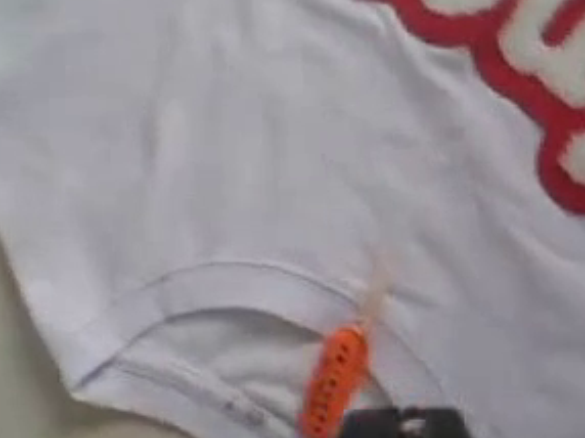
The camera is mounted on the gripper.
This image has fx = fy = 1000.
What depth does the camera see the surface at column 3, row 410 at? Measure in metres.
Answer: 0.453 meters
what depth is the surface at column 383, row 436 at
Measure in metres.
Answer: 0.106 meters
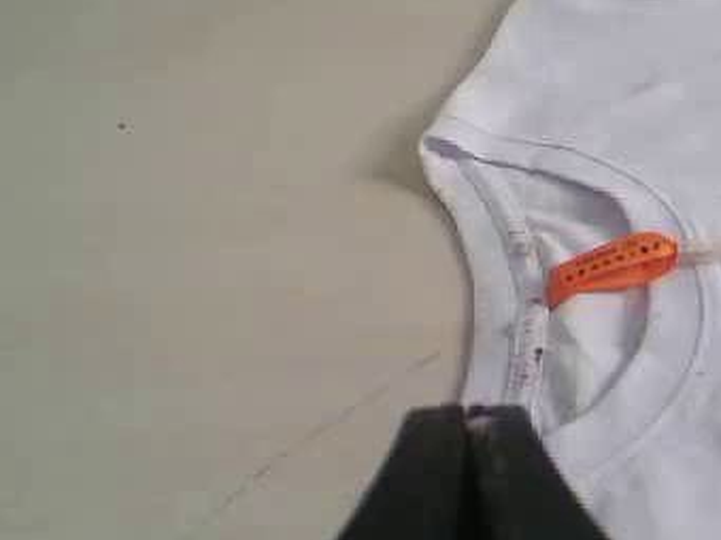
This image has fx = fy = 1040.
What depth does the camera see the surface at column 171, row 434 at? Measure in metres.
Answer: 0.362 meters
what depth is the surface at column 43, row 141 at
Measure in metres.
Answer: 0.526 meters
